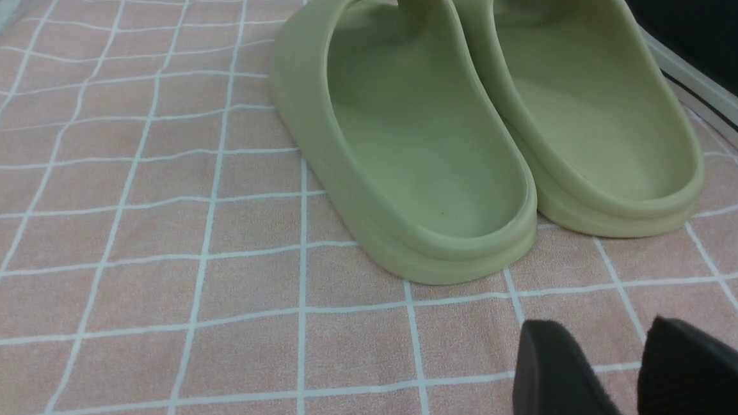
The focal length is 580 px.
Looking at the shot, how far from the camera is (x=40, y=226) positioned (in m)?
0.34

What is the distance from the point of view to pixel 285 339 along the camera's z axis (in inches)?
11.15

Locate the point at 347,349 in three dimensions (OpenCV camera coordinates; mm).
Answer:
(-10, 69, 279)

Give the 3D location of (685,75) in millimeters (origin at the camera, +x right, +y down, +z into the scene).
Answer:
(237, -99, 434)

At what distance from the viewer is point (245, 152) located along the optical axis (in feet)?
1.27

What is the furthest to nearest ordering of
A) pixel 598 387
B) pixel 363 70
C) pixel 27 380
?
pixel 363 70 > pixel 27 380 > pixel 598 387

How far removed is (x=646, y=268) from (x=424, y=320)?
129 millimetres

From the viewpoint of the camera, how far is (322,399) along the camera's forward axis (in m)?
0.26

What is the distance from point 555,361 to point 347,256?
0.23 meters

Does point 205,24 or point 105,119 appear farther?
point 205,24

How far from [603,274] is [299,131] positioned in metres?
0.19

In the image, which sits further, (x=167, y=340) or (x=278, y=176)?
(x=278, y=176)

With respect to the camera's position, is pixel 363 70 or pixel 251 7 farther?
pixel 251 7

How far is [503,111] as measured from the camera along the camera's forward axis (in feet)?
1.12

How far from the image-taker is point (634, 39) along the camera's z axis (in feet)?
1.25

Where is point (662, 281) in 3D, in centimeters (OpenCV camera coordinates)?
(15.8, 4.0, 30.9)

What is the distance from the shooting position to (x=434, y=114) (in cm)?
36.5

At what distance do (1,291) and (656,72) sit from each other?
40.6cm

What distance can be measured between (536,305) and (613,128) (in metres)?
0.15

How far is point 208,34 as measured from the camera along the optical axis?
0.50 metres

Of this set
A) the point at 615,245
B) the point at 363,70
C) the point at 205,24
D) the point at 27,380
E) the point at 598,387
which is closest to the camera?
the point at 598,387

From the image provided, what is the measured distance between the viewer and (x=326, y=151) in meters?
0.32
